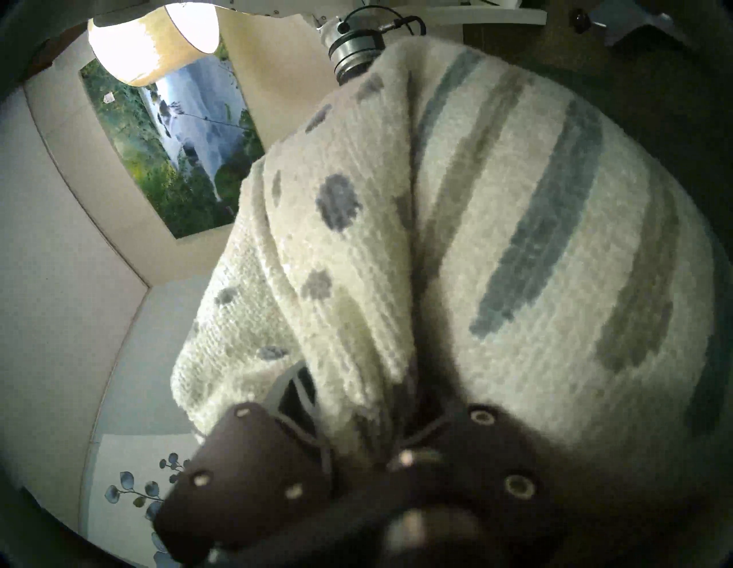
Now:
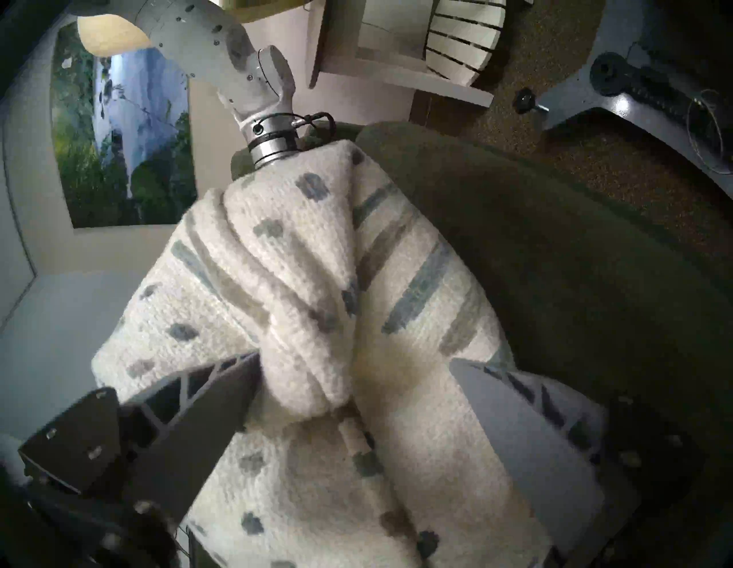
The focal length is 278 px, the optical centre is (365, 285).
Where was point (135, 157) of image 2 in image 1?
[213, 163]
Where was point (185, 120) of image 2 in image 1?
[246, 117]
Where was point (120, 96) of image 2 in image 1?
[178, 112]
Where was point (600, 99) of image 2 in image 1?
[648, 16]
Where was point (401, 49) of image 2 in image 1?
out of view
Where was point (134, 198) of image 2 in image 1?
[224, 200]
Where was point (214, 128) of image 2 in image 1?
[275, 117]
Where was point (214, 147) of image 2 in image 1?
[280, 135]
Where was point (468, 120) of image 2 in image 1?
[527, 42]
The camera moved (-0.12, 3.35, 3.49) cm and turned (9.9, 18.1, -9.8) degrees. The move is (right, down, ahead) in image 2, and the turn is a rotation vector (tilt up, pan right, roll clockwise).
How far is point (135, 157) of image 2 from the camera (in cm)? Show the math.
In image 1: (213, 163)
Lens distortion: too large to triangulate
Estimated depth: about 121.7 cm
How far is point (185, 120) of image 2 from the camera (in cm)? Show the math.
In image 1: (246, 117)
Lens distortion: too large to triangulate
Estimated depth: about 120.0 cm
